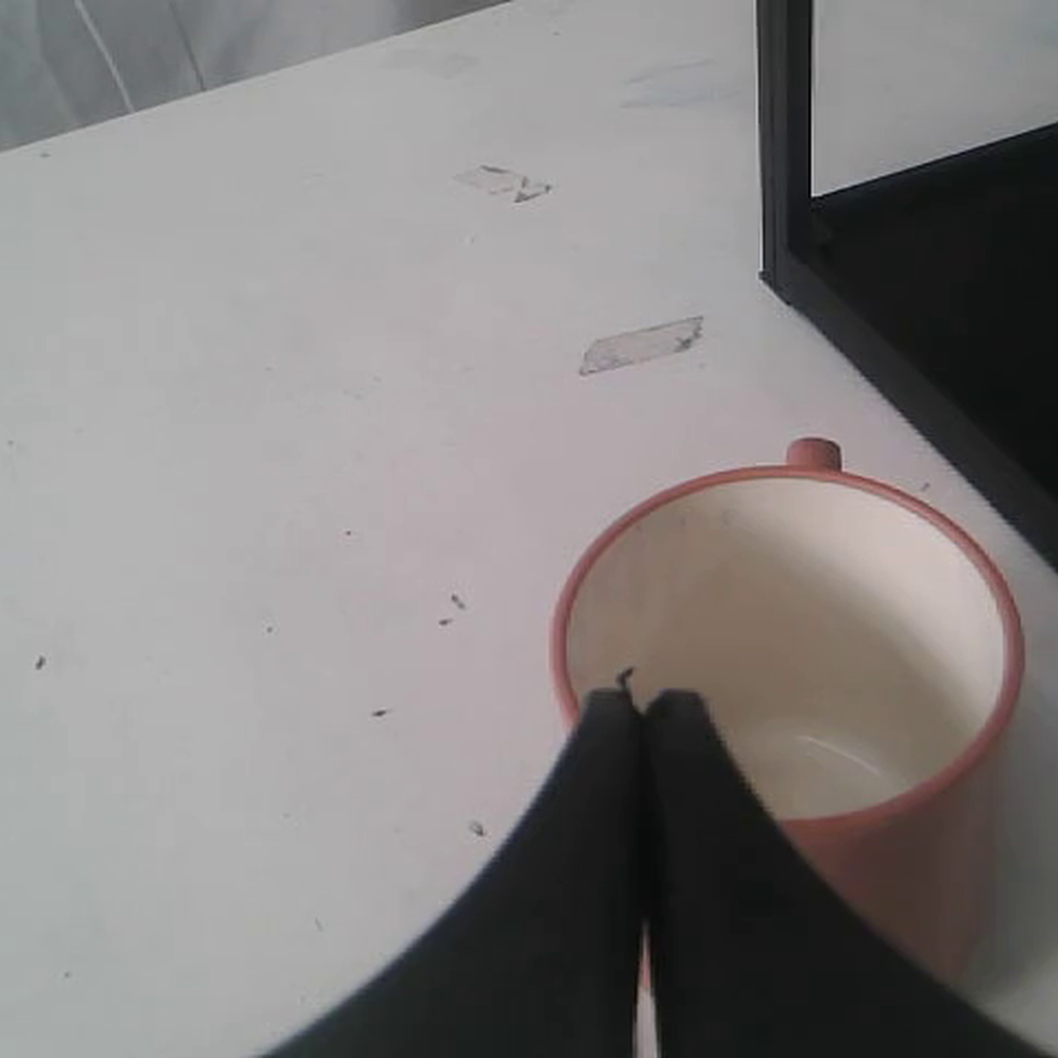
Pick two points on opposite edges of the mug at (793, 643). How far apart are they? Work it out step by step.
Real size ≈ 8.1 cm
Edge pixels: (617, 521), (992, 781)
Size in the image = √((992 - 617)² + (781 - 521)²) = 456 px
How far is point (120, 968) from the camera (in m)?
0.248
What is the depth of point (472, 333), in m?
0.434
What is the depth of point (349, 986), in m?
0.239
